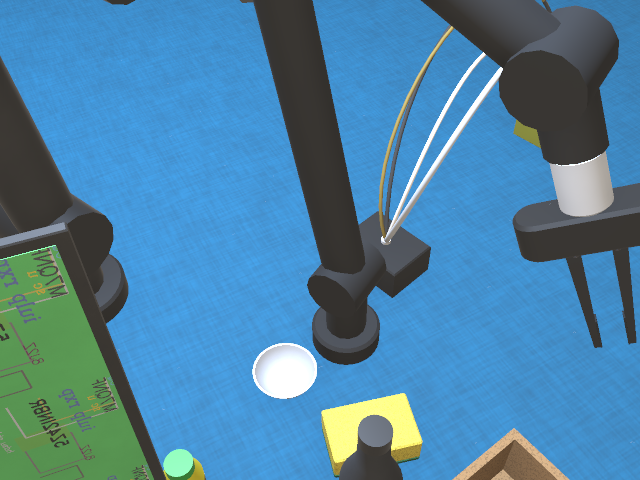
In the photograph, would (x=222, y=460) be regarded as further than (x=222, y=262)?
No

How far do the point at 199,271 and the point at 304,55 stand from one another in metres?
0.467

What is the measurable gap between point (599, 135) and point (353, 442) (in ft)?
1.428

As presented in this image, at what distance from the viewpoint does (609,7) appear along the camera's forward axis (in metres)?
1.519

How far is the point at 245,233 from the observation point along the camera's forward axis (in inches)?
42.42

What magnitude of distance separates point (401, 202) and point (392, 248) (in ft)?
0.253

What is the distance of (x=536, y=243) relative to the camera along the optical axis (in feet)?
1.990

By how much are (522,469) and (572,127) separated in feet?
1.361

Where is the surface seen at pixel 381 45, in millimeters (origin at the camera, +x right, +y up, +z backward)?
(123, 390, -1428)

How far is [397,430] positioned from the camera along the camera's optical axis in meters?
0.808

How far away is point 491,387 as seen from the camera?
89.1 cm

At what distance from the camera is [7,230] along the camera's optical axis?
0.865m

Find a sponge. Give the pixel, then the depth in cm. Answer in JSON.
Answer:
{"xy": [348, 420], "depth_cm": 81.7}

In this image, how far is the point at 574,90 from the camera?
1.657 feet

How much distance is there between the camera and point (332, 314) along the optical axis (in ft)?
2.801

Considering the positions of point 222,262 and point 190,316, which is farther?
point 222,262

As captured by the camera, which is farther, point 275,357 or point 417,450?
point 275,357

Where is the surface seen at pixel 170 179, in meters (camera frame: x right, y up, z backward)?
(-0.244, 0.099, -1.162)
